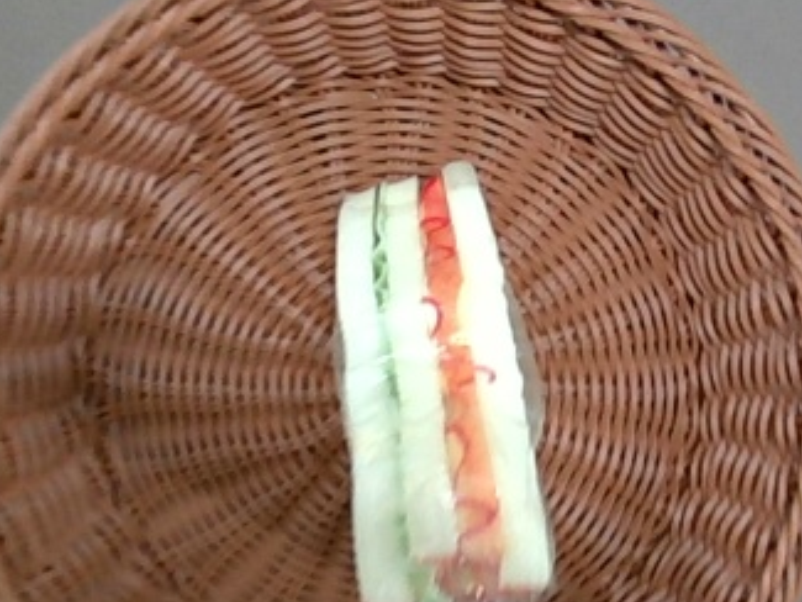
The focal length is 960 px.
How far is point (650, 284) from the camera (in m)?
0.34
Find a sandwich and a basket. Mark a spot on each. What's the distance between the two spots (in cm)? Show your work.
Sandwich: at (438, 405), depth ≈ 25.0 cm
Basket: at (114, 363), depth ≈ 33.8 cm
Offset in the image plane ≈ 11.7 cm
Depth offset = 33.8 − 25.0 = 8.8 cm
Straight-line distance = √(offset in the image plane² + depth offset²) = √(11.7² + 8.8²) = 14.6 cm
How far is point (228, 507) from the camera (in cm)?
34.4
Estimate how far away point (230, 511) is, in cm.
34.4
